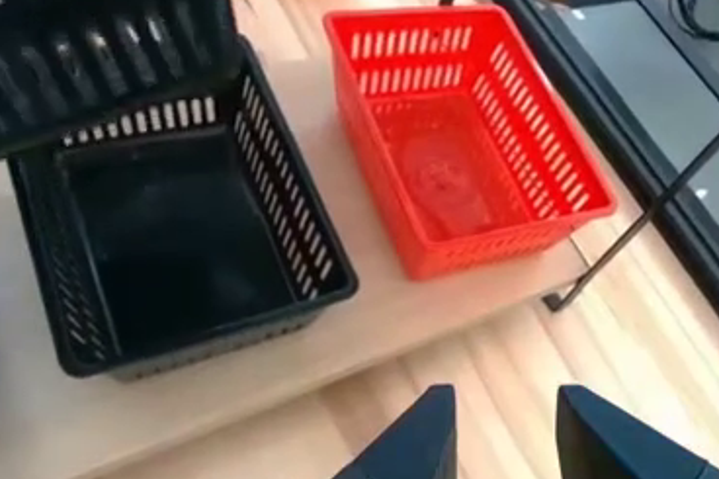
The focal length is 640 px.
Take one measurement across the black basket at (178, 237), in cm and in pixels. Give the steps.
Actual size ~ 11.5 cm
Opposite edges: (42, 294), (307, 173)
Apparent size = sqrt((307 - 42)**2 + (294 - 173)**2) = 291 px
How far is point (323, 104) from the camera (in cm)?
38.6
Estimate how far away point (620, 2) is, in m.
2.096
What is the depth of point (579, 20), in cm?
199.0
